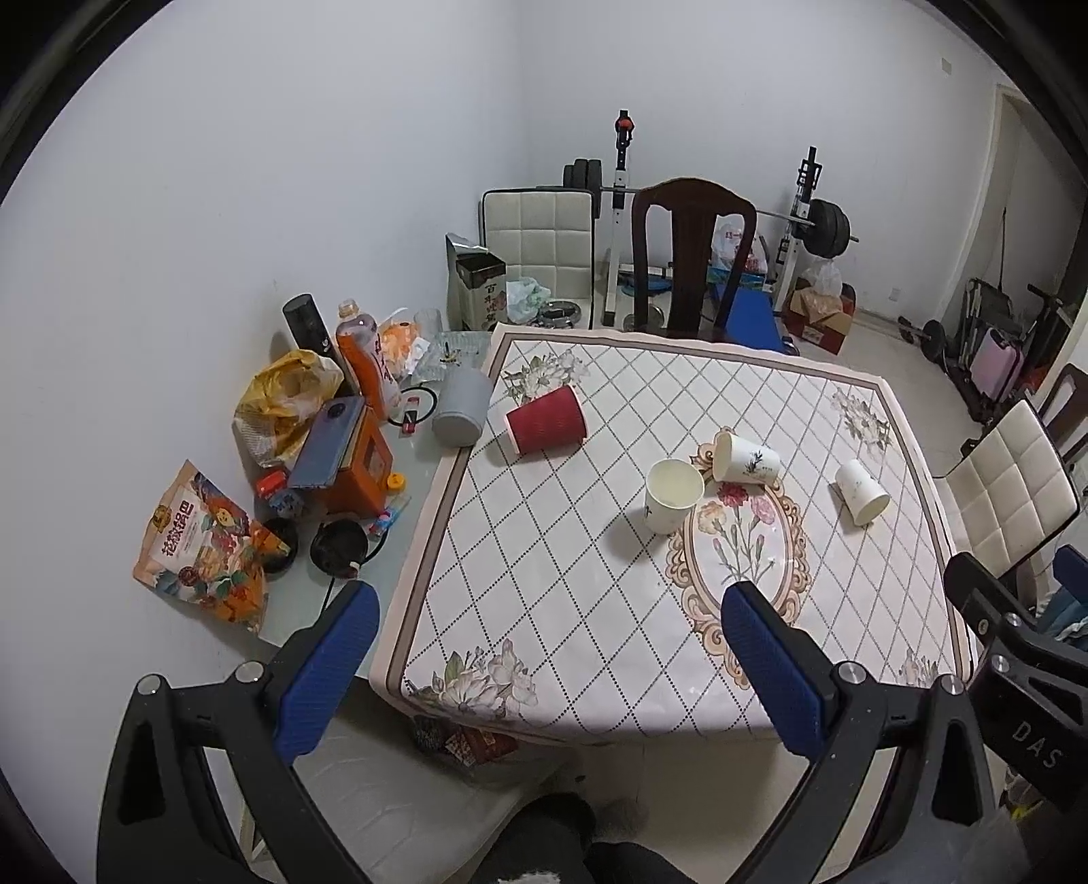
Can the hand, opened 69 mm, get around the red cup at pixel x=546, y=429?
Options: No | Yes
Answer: No
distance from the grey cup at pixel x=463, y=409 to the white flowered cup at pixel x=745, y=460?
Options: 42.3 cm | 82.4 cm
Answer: 42.3 cm
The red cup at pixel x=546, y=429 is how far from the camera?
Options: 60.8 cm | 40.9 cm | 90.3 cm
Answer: 60.8 cm
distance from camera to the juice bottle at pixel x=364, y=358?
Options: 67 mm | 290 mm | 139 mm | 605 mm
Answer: 605 mm
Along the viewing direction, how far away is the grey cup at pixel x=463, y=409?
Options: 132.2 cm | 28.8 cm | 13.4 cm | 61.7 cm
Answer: 61.7 cm
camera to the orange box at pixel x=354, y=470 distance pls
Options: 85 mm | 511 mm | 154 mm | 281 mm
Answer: 511 mm
